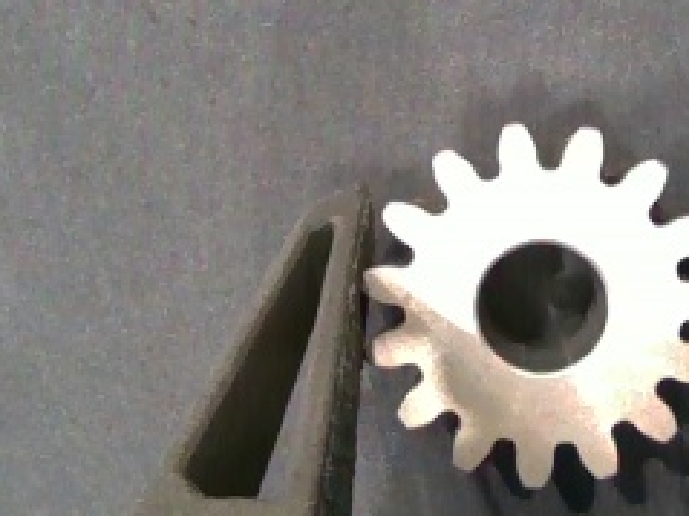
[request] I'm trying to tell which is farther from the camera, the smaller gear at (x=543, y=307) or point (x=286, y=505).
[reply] smaller gear at (x=543, y=307)
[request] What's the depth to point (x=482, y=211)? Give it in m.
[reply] 0.114
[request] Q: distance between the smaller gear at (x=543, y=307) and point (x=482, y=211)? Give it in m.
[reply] 0.018
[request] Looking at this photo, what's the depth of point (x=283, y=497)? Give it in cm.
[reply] 7.7
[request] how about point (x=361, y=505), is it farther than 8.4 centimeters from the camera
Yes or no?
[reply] yes
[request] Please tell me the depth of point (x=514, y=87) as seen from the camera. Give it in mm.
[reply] 126
